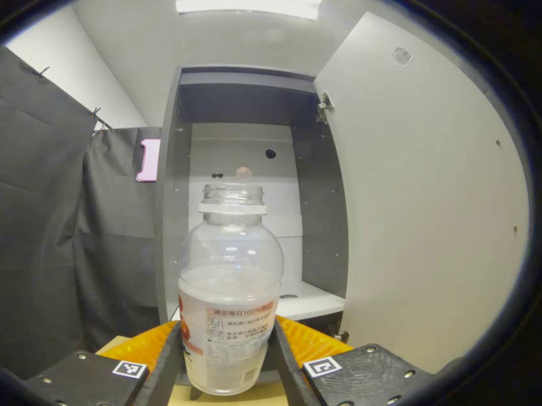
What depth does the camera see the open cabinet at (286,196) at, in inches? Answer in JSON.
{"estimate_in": 27.8}
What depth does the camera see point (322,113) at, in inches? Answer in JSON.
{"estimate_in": 19.4}
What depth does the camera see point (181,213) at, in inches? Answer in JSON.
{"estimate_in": 18.7}
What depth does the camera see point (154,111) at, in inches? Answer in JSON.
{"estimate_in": 99.3}
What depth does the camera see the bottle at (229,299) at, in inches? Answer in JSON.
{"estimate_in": 3.5}
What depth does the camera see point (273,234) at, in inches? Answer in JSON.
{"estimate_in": 26.0}
